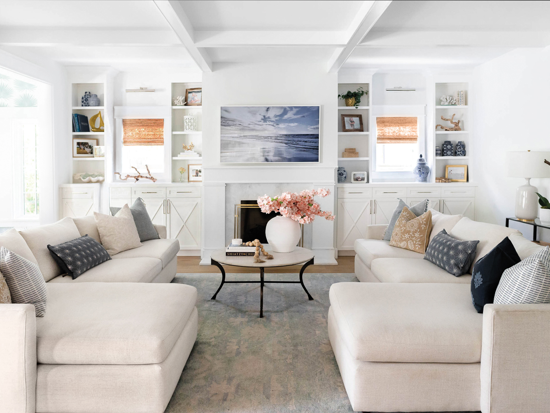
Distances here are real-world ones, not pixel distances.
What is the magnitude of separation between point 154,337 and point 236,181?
3481 mm

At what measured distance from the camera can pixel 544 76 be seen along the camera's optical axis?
4017mm

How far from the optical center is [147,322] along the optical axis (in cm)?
193

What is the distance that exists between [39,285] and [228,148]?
3394mm

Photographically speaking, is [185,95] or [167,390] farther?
[185,95]

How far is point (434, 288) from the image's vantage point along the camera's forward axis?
2.50 m

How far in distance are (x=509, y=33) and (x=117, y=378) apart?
14.8 feet

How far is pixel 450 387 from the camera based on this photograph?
186cm

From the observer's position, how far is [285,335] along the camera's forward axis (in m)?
2.81

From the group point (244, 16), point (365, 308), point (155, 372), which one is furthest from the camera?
point (244, 16)

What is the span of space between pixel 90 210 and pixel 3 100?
196 centimetres

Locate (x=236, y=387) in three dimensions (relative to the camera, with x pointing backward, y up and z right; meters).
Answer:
(-2.11, -0.97, -0.20)

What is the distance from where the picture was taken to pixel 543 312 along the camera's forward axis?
175 centimetres

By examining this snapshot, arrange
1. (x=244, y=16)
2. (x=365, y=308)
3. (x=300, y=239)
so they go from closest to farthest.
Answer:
1. (x=365, y=308)
2. (x=244, y=16)
3. (x=300, y=239)

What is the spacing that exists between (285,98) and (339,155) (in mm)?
1171

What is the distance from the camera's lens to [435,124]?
18.3 ft

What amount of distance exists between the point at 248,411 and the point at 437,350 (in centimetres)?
94

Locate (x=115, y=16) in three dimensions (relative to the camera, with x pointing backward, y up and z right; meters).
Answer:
(-3.50, 1.70, -1.43)

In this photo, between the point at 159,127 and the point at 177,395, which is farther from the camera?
the point at 159,127

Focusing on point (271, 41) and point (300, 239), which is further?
point (300, 239)

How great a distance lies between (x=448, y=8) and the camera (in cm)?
336

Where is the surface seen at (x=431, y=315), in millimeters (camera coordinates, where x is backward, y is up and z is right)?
(-2018, -556, 795)

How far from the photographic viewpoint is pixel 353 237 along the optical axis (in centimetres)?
544
